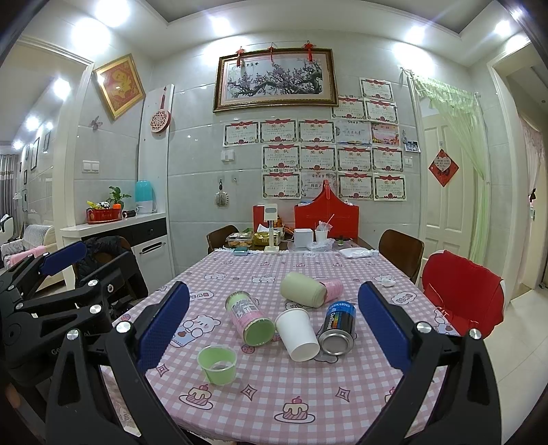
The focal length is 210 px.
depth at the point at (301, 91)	135.7 centimeters
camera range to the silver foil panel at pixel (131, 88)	no silver foil panel in view
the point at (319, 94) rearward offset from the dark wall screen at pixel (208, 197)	no dark wall screen visible
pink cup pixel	(331, 288)
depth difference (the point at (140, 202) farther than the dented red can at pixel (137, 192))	not in view
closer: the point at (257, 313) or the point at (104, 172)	the point at (257, 313)
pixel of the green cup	(218, 365)
